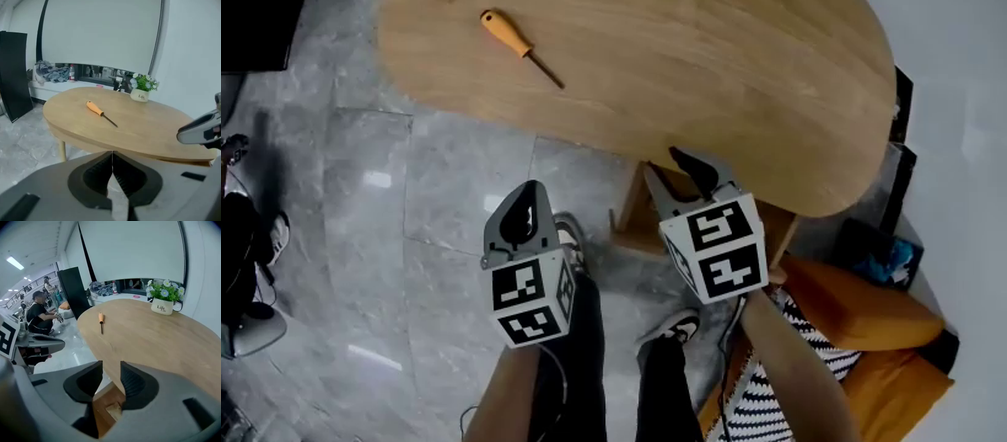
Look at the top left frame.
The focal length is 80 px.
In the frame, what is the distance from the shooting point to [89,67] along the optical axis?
3.612 ft

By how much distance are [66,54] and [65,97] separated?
0.914 m

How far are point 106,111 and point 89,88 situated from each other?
0.331 meters

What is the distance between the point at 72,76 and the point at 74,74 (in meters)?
0.063

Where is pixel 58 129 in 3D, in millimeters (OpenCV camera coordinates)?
(-155, 57, 204)

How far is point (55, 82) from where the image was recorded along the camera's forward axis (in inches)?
32.88

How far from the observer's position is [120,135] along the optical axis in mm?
217

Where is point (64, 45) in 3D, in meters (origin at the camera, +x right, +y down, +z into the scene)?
(-0.633, -0.891, 0.785)

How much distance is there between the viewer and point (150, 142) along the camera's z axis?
207 millimetres

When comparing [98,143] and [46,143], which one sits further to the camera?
[46,143]

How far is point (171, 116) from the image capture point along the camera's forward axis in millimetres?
391

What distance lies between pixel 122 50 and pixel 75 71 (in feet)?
2.056

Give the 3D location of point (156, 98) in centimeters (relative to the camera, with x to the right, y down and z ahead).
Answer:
(46.2, -12.2, 70.1)

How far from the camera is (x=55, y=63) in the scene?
0.945 metres

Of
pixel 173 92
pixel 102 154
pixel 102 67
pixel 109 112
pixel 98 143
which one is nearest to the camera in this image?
pixel 102 154

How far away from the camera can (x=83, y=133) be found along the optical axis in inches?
7.71

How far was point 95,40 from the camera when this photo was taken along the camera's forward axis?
69.3cm

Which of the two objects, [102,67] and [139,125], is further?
[102,67]

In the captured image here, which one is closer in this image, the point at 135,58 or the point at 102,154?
the point at 102,154

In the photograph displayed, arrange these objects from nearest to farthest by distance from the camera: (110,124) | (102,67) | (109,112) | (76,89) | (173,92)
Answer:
(110,124) → (109,112) → (76,89) → (173,92) → (102,67)

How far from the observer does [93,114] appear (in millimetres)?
281

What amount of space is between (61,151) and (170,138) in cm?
56.1

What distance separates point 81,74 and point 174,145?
4.070ft
